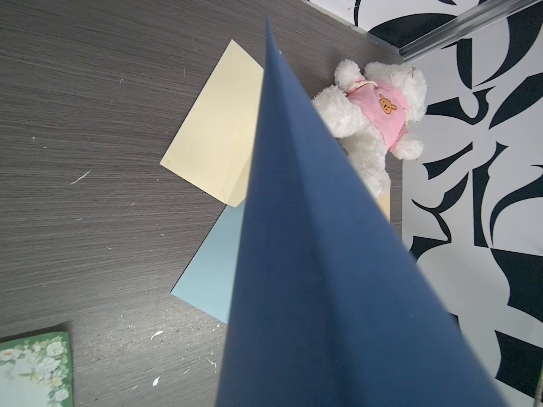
Query: Give me the depth of pixel (x=403, y=41).
Result: Close to 23.5 inches.
Query: Who's farther from the camera here, pixel (x=521, y=123) or pixel (x=167, y=122)?
Result: Pixel (x=521, y=123) is farther.
Query: Of pixel (x=120, y=216) and pixel (x=217, y=46), which one is farther from the camera?
Result: Pixel (x=217, y=46).
Query: I need to know: is pixel (x=36, y=57) over 4.1 inches from the camera? Reply YES or NO.
Result: YES.
